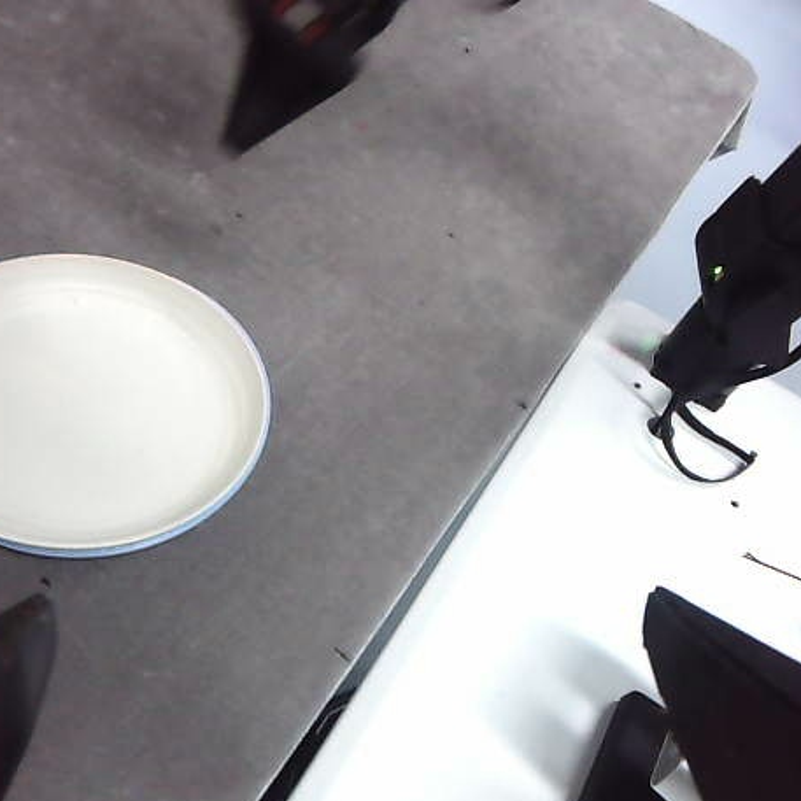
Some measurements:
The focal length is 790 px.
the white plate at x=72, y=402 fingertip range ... 386 millimeters
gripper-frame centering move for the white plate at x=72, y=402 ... left 166 millimeters; down 83 millimeters
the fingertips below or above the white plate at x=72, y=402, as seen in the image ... below
